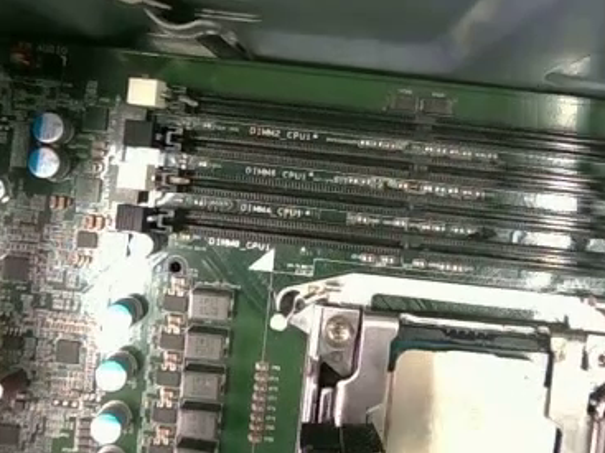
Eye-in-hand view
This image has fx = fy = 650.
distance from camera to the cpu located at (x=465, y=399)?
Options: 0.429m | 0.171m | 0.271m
0.171m
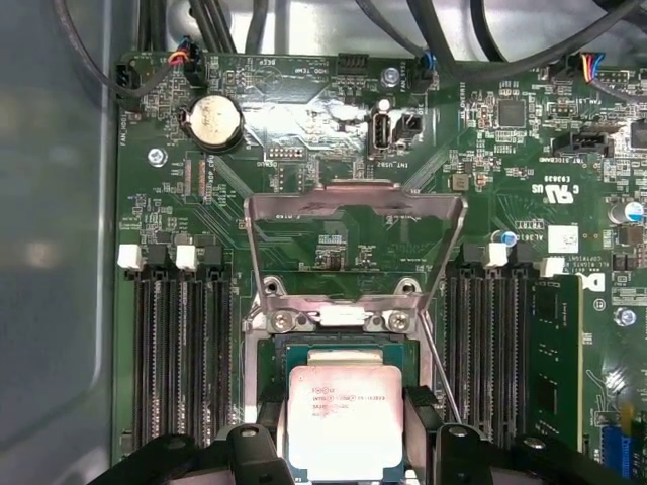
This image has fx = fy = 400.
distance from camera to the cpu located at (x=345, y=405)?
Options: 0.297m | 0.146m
0.146m
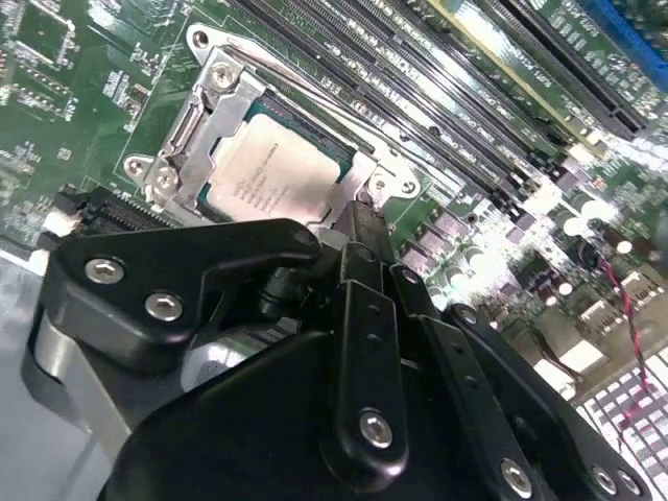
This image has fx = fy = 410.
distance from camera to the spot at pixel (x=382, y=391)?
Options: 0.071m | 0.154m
0.071m
